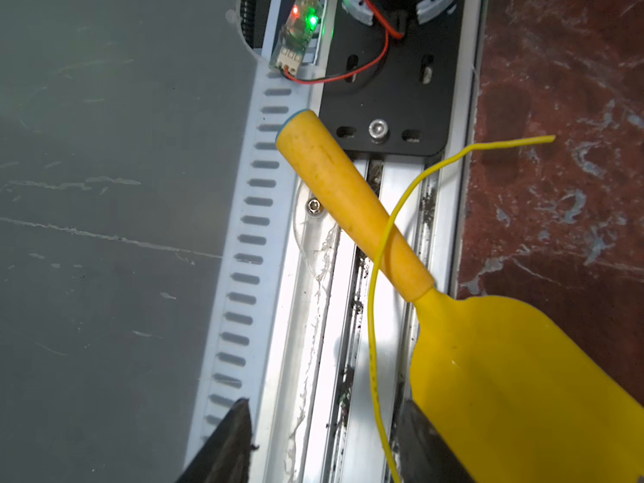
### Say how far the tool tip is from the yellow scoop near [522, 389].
96 mm

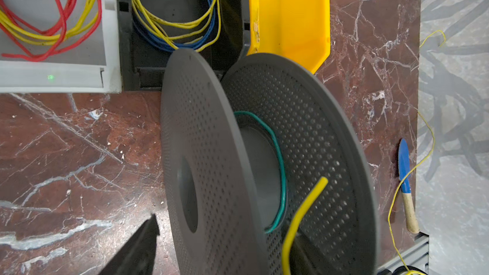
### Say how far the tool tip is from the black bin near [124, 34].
148 mm

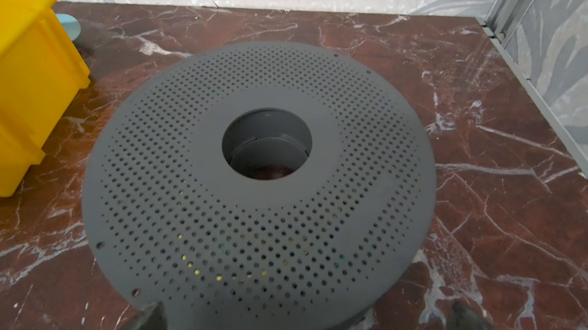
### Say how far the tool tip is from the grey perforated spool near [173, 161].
108 mm

